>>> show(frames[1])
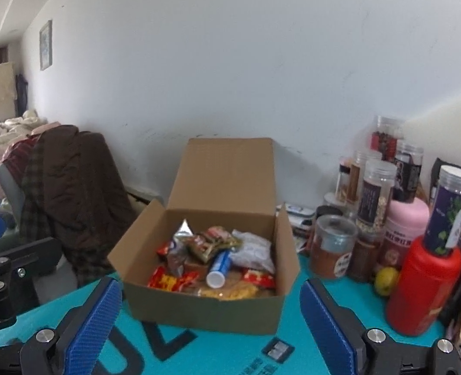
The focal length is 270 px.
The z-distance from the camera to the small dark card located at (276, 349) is 13.0 inches.
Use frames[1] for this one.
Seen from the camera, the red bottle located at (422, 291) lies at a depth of 11.7 inches.
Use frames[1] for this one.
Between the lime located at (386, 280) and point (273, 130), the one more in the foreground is the lime located at (386, 280).
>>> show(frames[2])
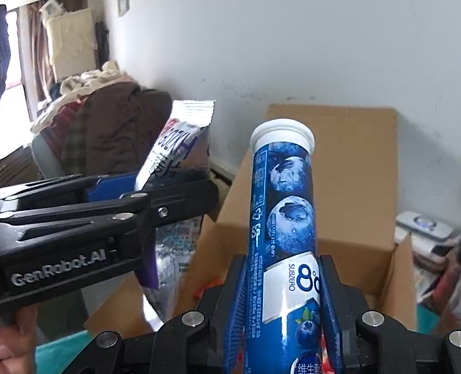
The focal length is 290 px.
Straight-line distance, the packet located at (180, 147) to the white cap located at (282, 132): 1.9 inches.
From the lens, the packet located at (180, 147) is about 5.3 inches away.
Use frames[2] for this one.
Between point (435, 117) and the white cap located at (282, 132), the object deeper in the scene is point (435, 117).
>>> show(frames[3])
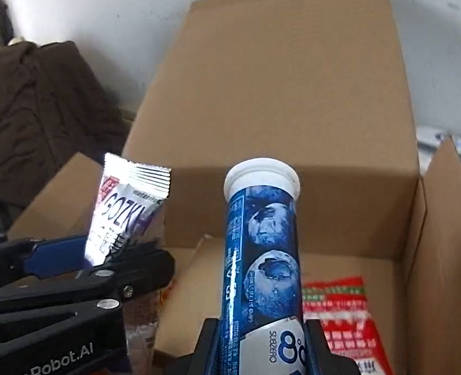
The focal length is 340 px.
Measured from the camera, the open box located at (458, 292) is 4.5 inches away.
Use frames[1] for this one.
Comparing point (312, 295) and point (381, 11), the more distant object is point (381, 11).
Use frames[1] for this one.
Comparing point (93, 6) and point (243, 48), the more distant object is point (93, 6).
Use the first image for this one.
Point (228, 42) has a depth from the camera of 26.7 inches.
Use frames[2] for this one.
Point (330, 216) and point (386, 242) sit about 3.0 inches from each other.
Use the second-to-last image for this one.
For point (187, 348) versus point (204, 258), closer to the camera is point (187, 348).
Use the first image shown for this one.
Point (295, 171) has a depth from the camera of 27.0 inches.
